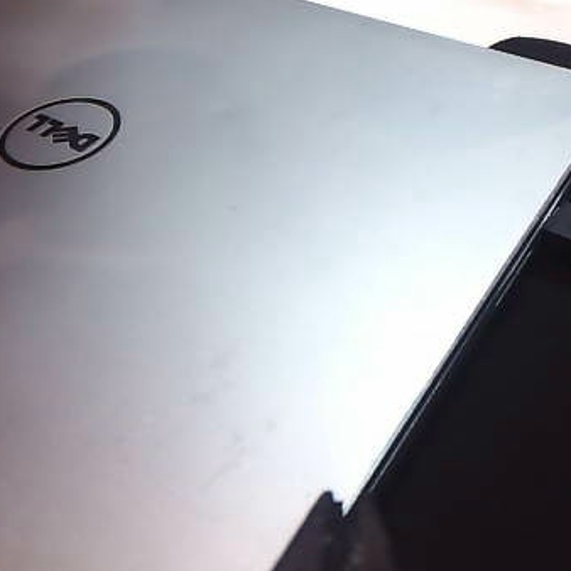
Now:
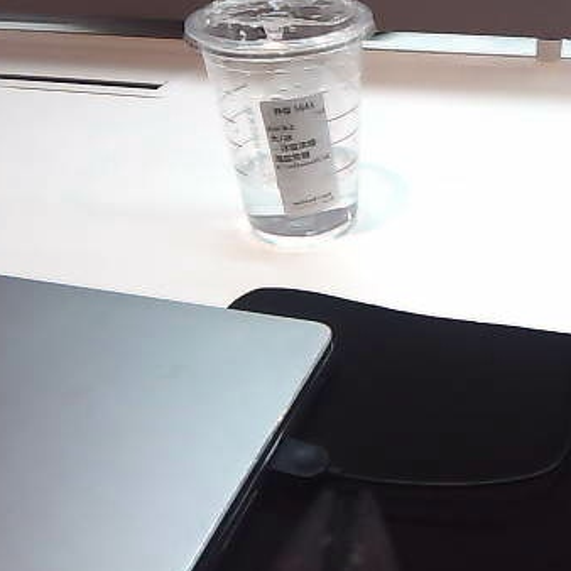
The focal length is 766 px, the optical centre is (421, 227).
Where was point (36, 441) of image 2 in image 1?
[294, 160]
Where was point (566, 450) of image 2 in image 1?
out of view
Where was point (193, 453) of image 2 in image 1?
[464, 199]
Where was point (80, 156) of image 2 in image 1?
out of view
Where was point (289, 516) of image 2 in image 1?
[566, 285]
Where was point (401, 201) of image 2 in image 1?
out of view
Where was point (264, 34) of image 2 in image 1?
out of view
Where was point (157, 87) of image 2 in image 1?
out of view
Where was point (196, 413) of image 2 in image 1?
[465, 157]
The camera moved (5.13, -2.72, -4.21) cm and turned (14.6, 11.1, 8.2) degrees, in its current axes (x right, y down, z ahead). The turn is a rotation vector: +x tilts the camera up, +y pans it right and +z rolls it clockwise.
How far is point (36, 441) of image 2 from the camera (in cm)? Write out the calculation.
Match in image 1: (294, 160)
Lens distortion: small
With the camera's turn undone = (294, 160) rotated by (-14.6, -11.1, -8.2) degrees = (137, 390)
Parallax in x = 137 - 36 = 101 px
Pixels from centre = 137 - 421 = -284 px
Depth = (focal length * move right - pixels from centre * move ahead) / parallax = (766 * 5.13 - (-284) * (-4.21)) / 101 = (3929.58 - 1195.64) / 101 = 2733.94 / 101 = 27.1 cm
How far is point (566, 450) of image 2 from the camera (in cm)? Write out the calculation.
Match in image 1: out of view, so can't triangulate
Estimated depth ≈ 28.4 cm
